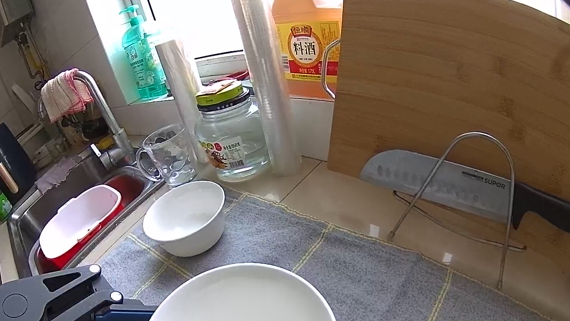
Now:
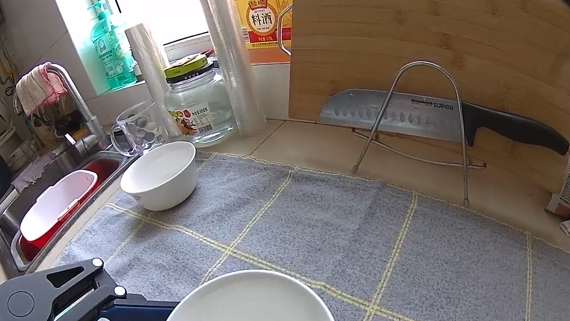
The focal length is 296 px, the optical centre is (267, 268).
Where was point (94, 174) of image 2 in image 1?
[118, 194]
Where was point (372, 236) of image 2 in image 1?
[400, 320]
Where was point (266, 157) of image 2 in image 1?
[299, 206]
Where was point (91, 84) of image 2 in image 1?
[121, 91]
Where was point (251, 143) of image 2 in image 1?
[283, 185]
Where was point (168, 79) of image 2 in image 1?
[200, 107]
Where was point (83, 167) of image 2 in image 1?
[108, 180]
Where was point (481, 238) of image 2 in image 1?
out of view
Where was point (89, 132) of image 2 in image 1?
[116, 145]
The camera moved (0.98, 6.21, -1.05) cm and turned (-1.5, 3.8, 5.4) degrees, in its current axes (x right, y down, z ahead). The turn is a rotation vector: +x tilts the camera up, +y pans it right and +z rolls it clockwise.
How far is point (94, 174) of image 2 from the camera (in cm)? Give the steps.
Match in image 1: (118, 194)
Lens distortion: too large to triangulate
Depth by eye ≈ 50.8 cm
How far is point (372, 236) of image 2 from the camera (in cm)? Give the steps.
Match in image 1: (400, 320)
Lens distortion: too large to triangulate
Depth by eye ≈ 27.5 cm
